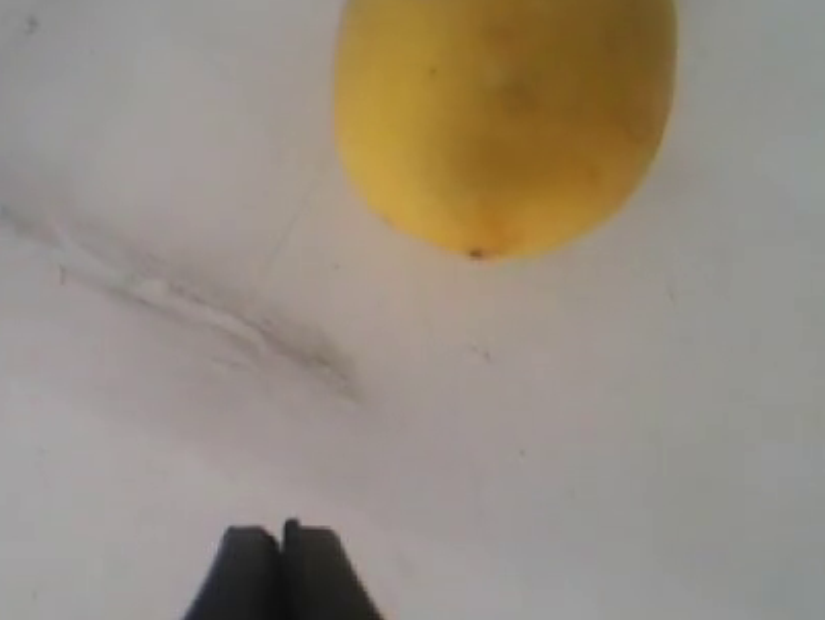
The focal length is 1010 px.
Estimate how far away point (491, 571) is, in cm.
18.9
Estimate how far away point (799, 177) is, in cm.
19.8
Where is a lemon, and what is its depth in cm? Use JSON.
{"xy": [503, 68], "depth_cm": 14.5}
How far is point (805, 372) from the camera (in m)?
0.192
